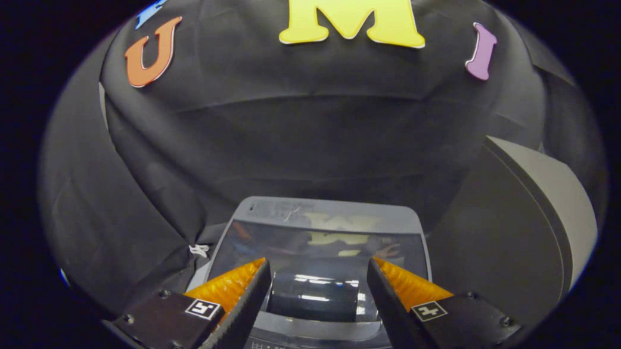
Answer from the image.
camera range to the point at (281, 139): 55.1 centimeters
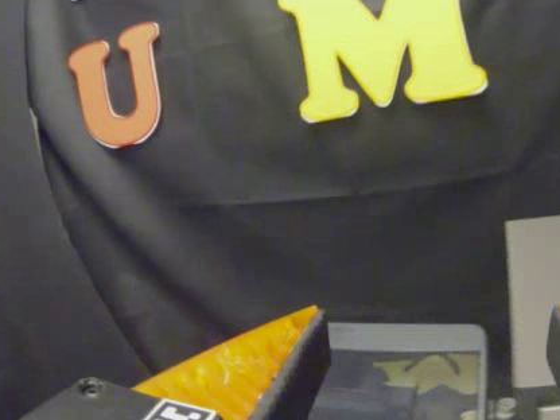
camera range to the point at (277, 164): 87.8 centimeters
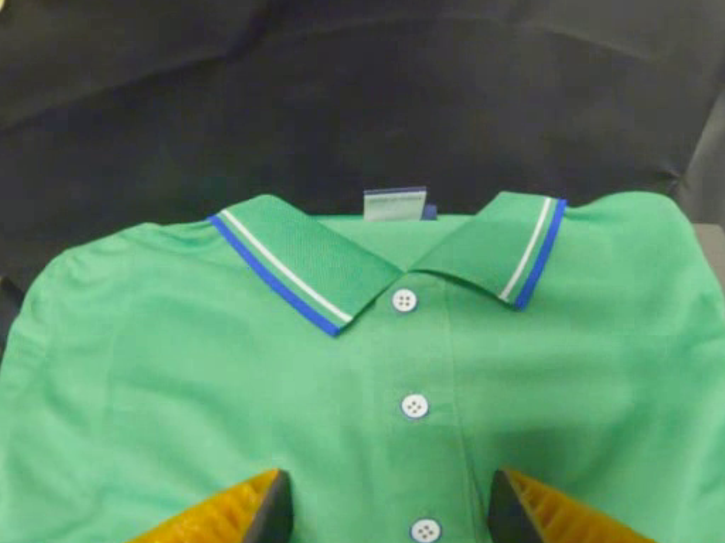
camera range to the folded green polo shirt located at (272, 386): 15.9 centimeters
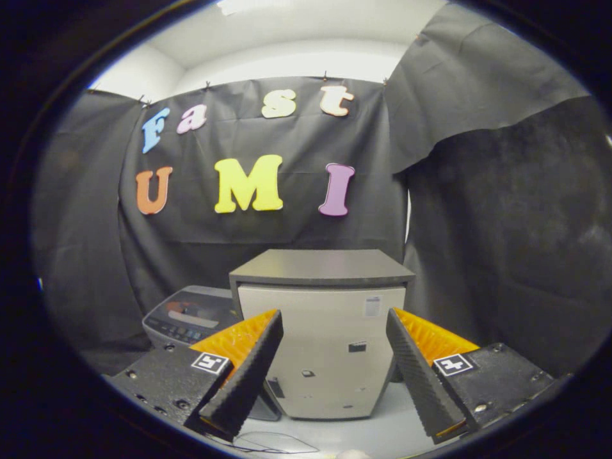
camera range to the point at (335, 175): 97.4 centimeters
